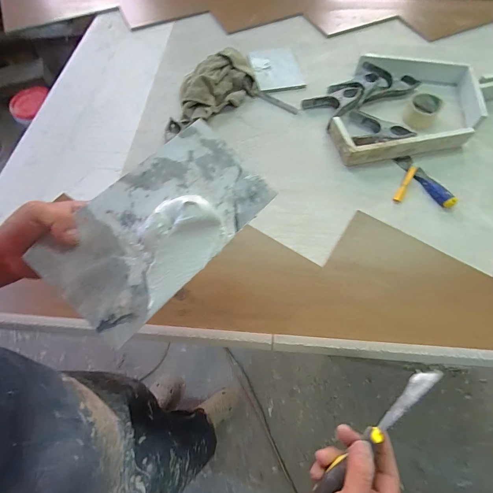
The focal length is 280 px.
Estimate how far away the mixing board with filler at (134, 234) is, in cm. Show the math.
Edge pixels: (69, 305), (231, 149)
Actual size ~ 27.3 cm
Size in pixels = sqrt((231 - 69)**2 + (305 - 149)**2) = 225 px
Distance from the camera = focal length * actual size / size in pixels = 280 * 27.3 / 225 = 34.0 cm
